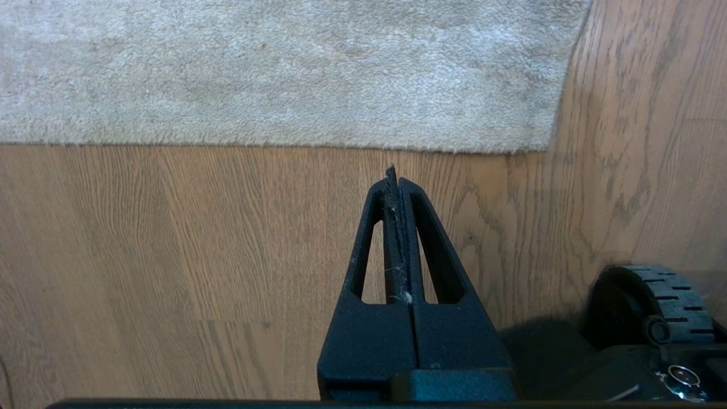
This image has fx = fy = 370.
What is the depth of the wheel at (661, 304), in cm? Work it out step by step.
True size ≈ 14.2 cm
Endpoints: (587, 308), (704, 302)
Size in the image = √((704 - 587)² + (308 - 302)²) = 117 px
Depth = focal length × true size / size in the image = 370 × 14.2 / 117 = 44.9 cm
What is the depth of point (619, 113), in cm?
42.7
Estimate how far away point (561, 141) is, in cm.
44.5
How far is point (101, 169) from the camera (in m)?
0.479
